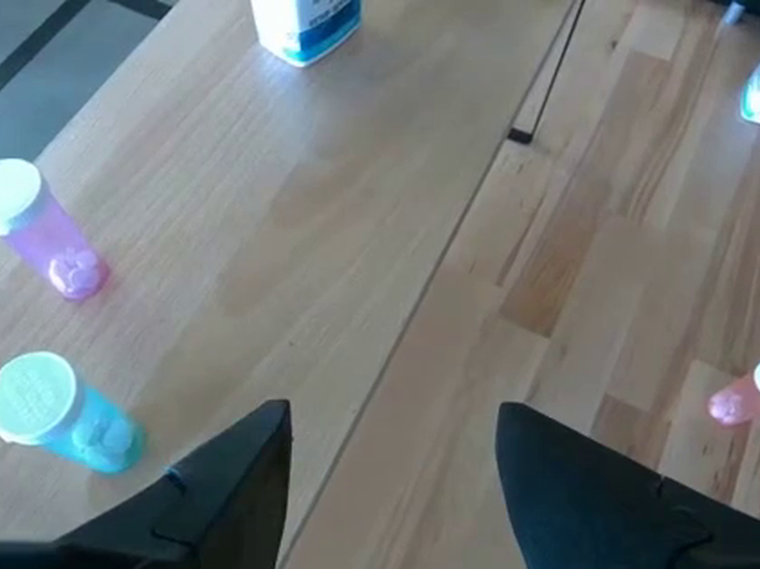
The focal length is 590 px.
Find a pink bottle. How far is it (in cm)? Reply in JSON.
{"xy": [13, 207], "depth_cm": 19.2}
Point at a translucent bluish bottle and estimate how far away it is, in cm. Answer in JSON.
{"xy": [49, 413], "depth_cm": 16.2}
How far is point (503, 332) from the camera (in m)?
0.39
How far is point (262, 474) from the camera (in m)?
0.08
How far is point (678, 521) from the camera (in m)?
0.06
